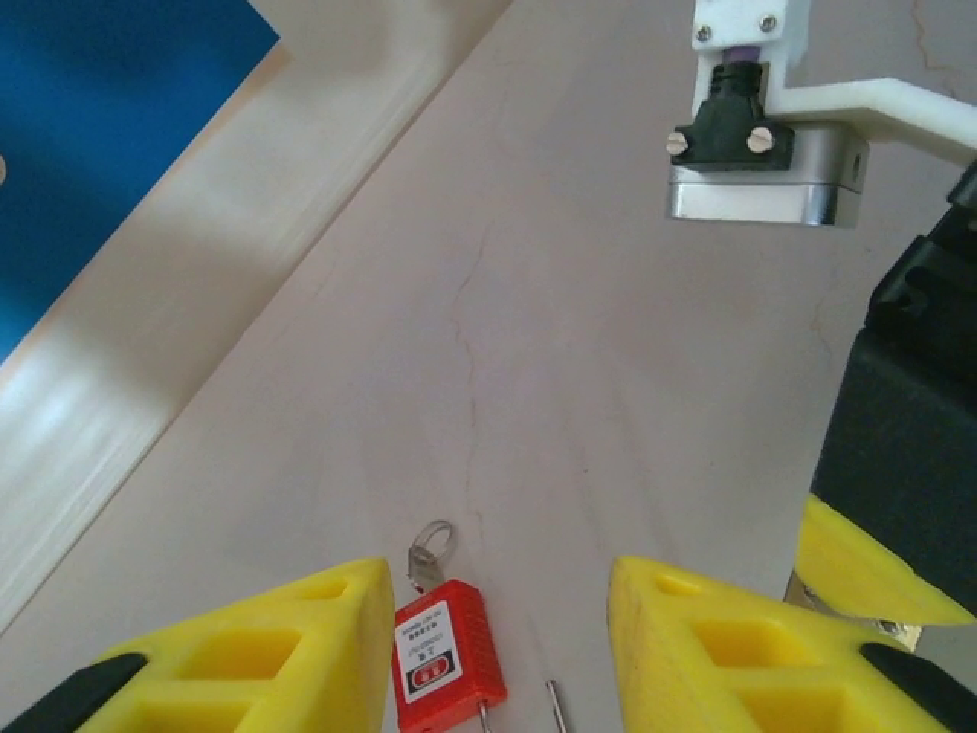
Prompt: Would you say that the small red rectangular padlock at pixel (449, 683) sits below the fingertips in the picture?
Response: yes

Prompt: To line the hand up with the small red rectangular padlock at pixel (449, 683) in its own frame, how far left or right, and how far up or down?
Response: left 0.017 metres, then down 0.129 metres

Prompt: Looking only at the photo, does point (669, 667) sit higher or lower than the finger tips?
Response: lower

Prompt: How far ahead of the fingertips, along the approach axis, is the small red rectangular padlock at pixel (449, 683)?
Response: 0.078 metres

